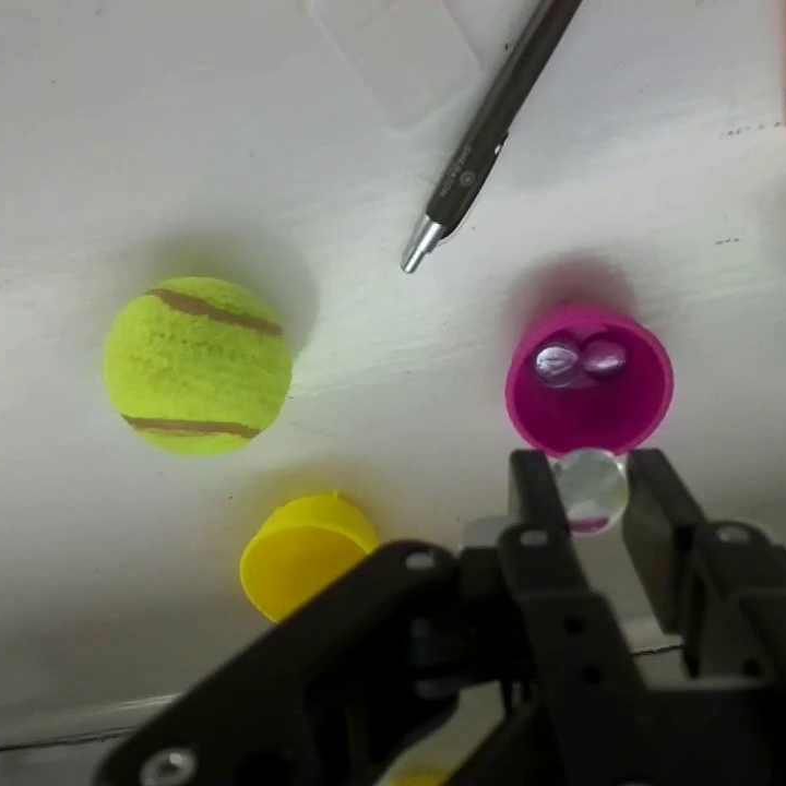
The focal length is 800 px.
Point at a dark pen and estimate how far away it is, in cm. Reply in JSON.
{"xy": [489, 135], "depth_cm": 26.6}
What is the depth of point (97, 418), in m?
0.333
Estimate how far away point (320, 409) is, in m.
0.329
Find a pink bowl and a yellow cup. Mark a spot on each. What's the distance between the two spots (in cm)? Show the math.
Pink bowl: pixel (584, 413), depth ≈ 30.7 cm
Yellow cup: pixel (302, 557), depth ≈ 35.0 cm
Gap across the image ≈ 13.2 cm
Depth gap = 35.0 − 30.7 = 4.3 cm
Straight-line distance = √(gap across the image² + depth gap²) = √(13.2² + 4.3²) = 13.9 cm
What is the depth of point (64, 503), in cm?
35.5
